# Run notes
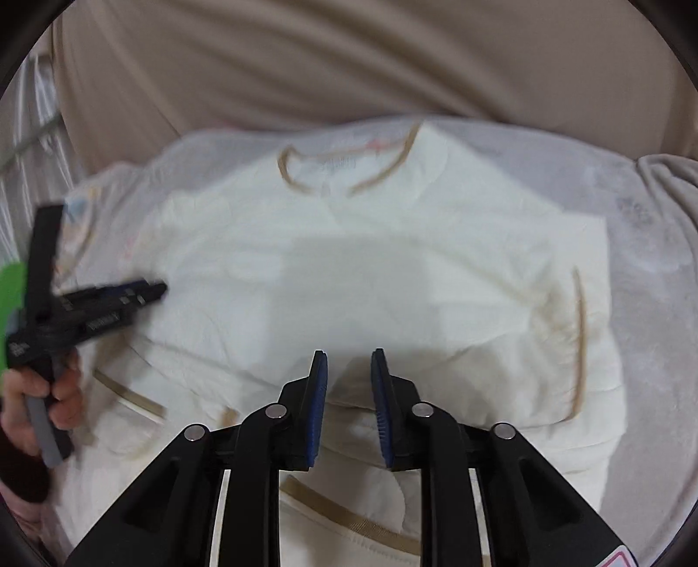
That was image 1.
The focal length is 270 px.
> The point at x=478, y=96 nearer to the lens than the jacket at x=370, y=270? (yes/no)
no
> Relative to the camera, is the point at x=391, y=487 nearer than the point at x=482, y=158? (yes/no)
yes
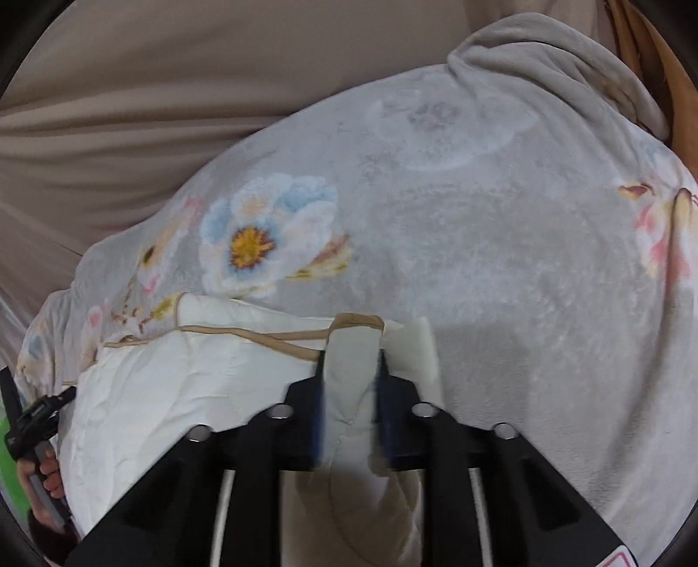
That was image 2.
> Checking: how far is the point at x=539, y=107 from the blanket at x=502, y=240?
about 7 inches
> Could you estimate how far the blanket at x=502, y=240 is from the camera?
about 7 inches
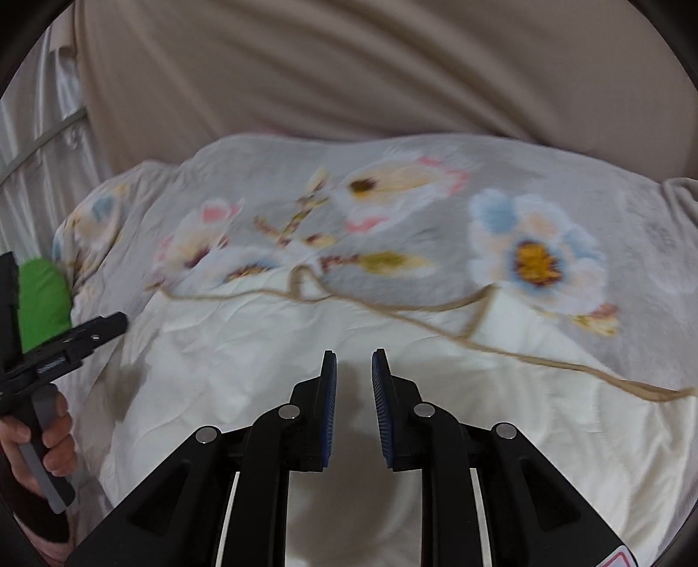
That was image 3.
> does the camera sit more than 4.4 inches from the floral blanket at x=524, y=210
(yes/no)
yes
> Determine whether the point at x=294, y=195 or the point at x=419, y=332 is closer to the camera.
the point at x=419, y=332
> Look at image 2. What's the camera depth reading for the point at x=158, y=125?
about 11 inches
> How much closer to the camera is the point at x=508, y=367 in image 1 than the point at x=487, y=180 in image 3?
5 inches
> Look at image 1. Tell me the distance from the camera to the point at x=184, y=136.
about 17 inches
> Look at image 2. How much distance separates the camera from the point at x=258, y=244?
about 10 inches
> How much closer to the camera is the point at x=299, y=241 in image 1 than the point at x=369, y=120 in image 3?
6 inches
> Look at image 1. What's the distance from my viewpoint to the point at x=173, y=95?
about 14 inches
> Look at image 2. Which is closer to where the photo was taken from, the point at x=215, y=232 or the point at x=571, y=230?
the point at x=571, y=230
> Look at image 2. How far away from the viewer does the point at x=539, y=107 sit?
about 7 inches
